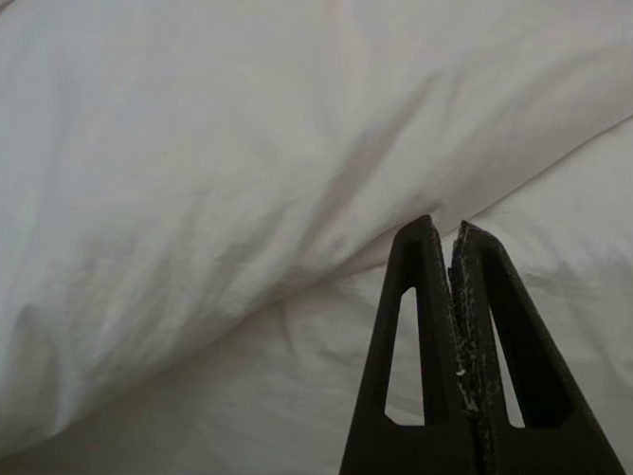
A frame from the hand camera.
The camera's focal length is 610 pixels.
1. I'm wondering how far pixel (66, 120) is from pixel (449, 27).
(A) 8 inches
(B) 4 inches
A
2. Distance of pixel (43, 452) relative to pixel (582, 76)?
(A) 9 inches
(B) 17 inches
B
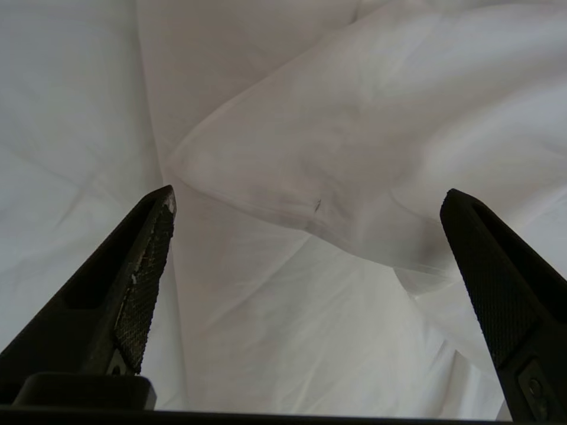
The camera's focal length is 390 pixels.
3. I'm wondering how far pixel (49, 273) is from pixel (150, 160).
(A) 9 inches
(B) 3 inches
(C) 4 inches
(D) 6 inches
B
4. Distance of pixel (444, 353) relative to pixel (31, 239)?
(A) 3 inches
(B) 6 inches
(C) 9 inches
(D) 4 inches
C
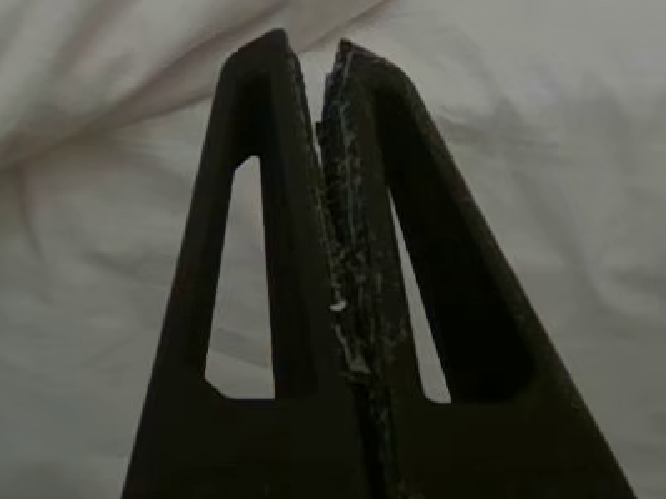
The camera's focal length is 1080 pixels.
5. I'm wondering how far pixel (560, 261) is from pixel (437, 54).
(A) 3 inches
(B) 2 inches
A
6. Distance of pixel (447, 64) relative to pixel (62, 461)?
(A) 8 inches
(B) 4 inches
A
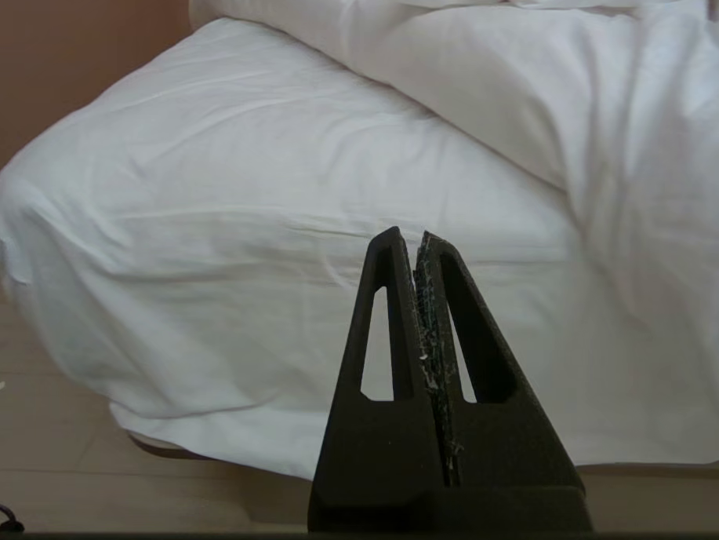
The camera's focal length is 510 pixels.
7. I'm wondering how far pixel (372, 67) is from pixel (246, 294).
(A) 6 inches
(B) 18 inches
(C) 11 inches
C
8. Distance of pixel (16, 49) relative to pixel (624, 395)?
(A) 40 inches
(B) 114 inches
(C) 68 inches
C
